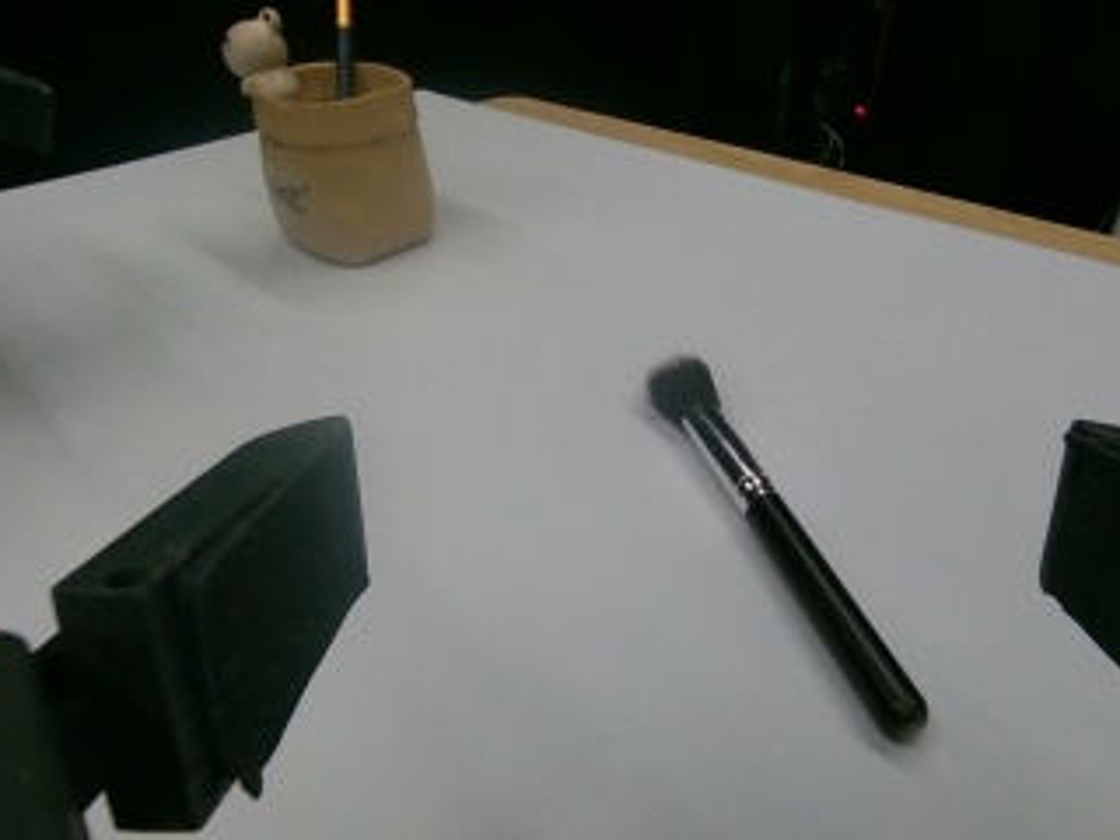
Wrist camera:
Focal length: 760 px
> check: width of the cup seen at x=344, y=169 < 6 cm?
no
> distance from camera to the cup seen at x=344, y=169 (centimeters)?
34.0
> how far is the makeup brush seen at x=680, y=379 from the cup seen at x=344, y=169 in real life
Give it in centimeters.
19.5
